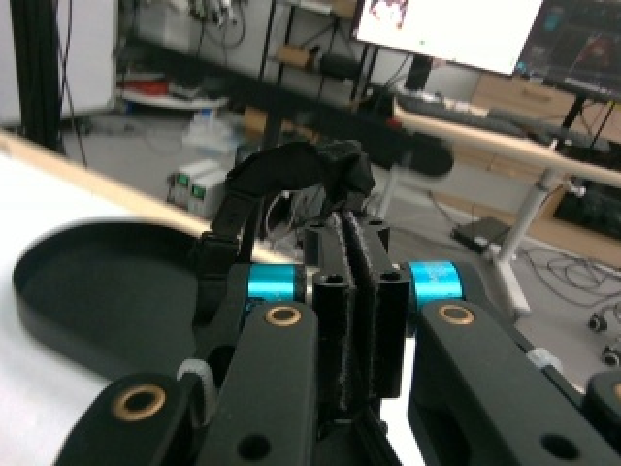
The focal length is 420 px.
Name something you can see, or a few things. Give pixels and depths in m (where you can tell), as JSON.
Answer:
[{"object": "tray", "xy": [99, 282], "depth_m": 0.352}, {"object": "strap", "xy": [295, 166]}]

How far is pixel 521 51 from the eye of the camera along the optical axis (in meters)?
1.507

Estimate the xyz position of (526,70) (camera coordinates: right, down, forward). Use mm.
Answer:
(796, -598, 1567)

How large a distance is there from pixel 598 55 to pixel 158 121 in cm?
233.0

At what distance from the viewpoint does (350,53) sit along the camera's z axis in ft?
10.039

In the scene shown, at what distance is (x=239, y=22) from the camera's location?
3.163 meters

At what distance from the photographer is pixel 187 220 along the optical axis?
50.3 centimetres

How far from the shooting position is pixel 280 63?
3104 mm

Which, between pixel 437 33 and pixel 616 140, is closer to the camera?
pixel 437 33

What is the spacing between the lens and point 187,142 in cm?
248.2

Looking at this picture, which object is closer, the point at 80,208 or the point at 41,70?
the point at 80,208

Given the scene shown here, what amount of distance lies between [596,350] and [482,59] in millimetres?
1188

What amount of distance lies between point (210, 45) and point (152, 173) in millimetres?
1747

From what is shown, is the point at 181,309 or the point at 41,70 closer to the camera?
the point at 181,309

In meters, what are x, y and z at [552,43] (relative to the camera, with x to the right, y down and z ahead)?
(0.854, -0.670, 1.506)

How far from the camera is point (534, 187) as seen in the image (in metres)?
1.742

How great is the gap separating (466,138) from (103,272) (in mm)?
1178

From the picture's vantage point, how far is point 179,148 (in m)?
2.381
